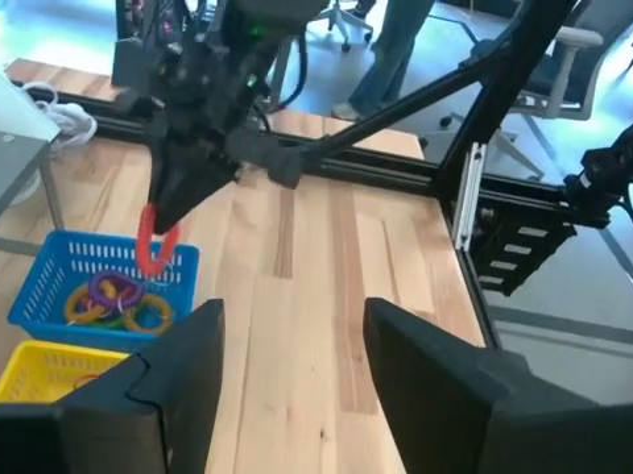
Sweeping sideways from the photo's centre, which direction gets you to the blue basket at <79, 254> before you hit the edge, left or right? left
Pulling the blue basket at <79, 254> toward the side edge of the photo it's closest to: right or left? left
